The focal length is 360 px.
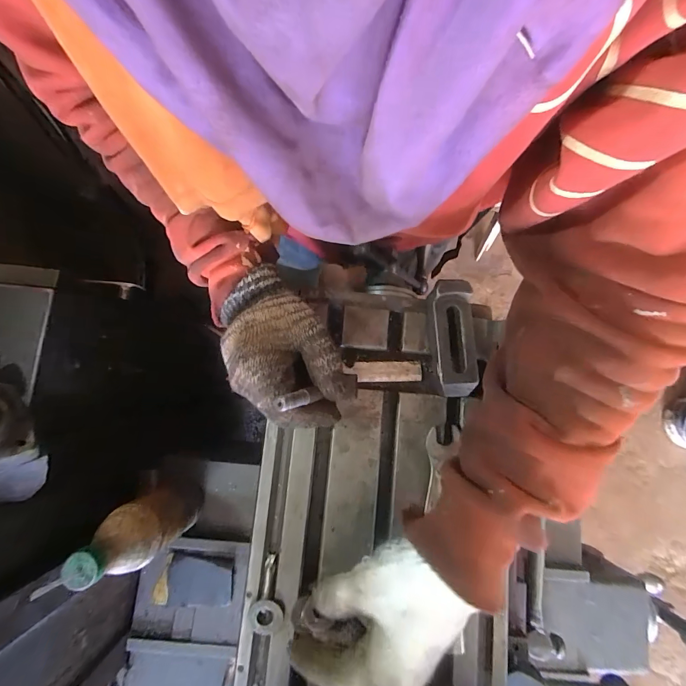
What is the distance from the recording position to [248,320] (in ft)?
1.016

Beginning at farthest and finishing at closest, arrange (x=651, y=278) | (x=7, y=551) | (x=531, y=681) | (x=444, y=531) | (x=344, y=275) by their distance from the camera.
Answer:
(x=344, y=275)
(x=531, y=681)
(x=7, y=551)
(x=444, y=531)
(x=651, y=278)

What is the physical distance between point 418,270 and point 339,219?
335 millimetres

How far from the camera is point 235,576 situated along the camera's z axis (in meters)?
0.488

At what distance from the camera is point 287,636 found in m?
0.329

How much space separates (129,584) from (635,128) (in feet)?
2.130

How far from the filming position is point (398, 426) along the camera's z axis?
37.4 centimetres

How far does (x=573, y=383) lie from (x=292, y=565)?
11.40 inches

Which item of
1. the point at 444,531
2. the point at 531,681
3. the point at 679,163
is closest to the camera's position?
the point at 679,163

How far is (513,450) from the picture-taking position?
23.5cm

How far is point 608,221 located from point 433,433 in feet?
0.759

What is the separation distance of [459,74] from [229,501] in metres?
0.551

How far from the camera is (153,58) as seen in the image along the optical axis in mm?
169

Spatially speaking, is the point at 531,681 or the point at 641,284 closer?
the point at 641,284

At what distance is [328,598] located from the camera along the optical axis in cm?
27.2

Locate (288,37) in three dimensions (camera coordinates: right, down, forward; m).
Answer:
(-0.021, -0.117, 0.140)

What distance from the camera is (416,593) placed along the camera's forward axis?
23.5cm

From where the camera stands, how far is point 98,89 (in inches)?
7.74

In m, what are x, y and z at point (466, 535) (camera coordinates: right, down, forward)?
(0.078, 0.121, 0.230)

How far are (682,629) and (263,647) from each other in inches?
22.99

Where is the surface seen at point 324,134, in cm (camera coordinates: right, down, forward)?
(-1.2, -13.5, 23.6)

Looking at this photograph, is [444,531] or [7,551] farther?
[7,551]

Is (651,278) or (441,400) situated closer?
(651,278)
